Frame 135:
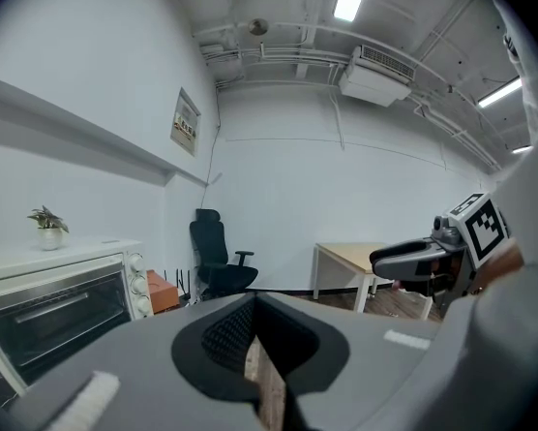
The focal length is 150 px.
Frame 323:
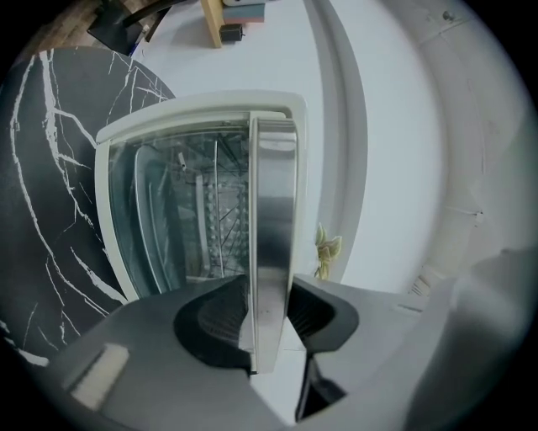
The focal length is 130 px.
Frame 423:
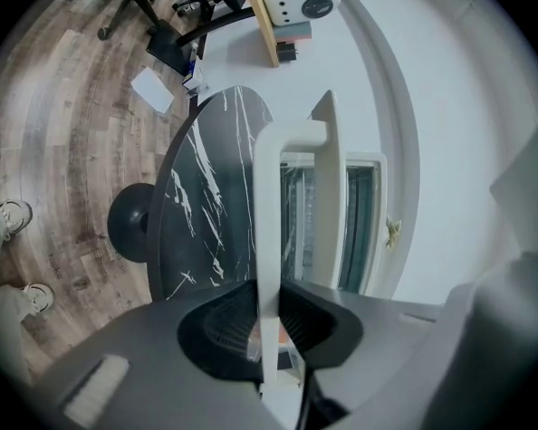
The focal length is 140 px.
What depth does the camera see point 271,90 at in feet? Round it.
2
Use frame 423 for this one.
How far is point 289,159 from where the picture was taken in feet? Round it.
1
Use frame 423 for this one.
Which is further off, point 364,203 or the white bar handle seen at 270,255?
point 364,203
